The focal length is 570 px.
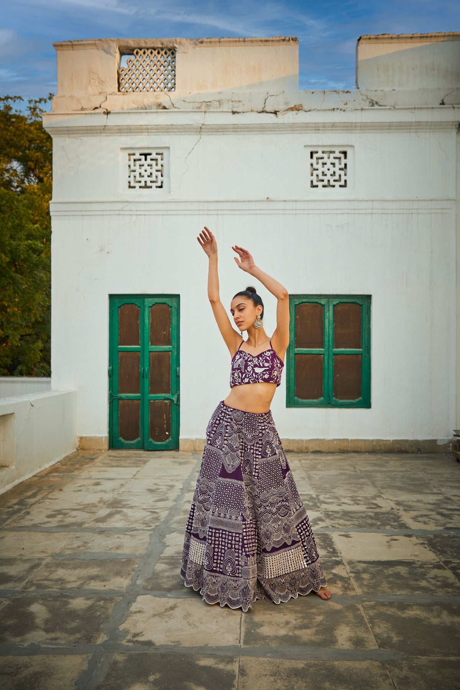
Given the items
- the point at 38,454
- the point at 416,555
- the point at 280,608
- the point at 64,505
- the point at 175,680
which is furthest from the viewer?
the point at 38,454

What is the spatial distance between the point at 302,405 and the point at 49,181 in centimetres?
1283

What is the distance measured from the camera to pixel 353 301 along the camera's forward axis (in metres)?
7.82

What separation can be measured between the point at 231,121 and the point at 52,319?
3677 mm

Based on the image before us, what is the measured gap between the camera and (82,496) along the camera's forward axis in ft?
18.6

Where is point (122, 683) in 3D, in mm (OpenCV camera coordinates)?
(-477, 1508, 2531)

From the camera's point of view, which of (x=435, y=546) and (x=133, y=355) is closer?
(x=435, y=546)

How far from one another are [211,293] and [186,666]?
2.06m

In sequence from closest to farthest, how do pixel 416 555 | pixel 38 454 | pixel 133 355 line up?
pixel 416 555 < pixel 38 454 < pixel 133 355

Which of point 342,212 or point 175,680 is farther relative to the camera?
point 342,212

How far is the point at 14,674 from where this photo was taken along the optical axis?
260 centimetres

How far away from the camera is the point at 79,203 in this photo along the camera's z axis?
792 cm

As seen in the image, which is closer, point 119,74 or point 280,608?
point 280,608

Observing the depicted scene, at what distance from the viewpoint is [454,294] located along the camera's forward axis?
25.3ft

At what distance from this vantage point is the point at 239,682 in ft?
8.31

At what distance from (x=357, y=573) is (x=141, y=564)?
148cm

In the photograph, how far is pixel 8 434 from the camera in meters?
5.93

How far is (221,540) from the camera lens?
3.27m

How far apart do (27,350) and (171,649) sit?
13.6 metres

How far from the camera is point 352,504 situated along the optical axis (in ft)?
17.7

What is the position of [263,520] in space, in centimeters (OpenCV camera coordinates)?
(20, 103, 333)

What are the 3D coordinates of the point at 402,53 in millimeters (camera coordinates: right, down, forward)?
(2322, -3924, 7656)

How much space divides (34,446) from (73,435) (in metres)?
1.31
